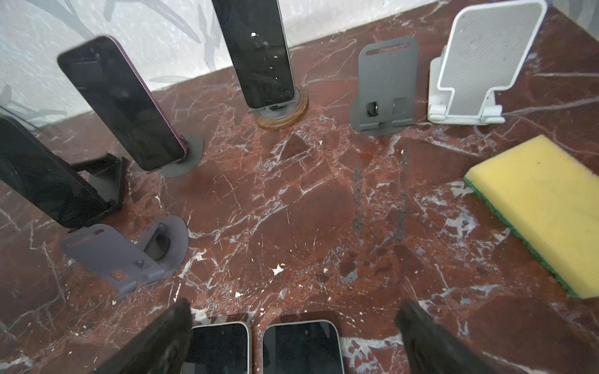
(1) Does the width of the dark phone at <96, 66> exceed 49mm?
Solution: Yes.
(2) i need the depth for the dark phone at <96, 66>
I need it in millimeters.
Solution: I'd estimate 239mm.
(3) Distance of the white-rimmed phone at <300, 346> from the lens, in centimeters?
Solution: 18.7cm, roughly.
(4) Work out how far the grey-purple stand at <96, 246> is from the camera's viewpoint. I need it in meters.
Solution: About 0.205m from the camera.
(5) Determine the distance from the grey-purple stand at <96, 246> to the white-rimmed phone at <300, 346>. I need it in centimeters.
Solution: They're about 21.3cm apart.
